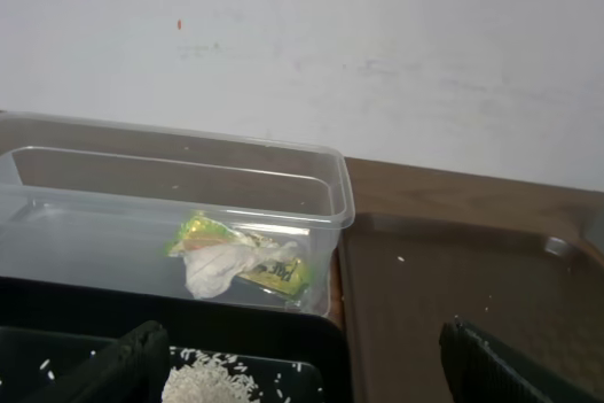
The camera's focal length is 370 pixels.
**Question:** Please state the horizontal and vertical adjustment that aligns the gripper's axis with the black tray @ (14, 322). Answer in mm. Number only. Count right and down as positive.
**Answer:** (-210, 121)

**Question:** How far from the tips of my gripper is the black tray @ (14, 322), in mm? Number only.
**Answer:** 277

